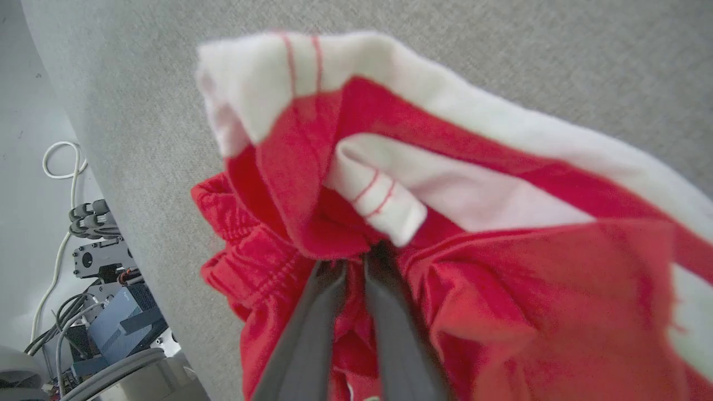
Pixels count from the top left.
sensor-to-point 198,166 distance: 13.1 centimetres
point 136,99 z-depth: 14.6 centimetres
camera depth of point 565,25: 9.1 centimetres
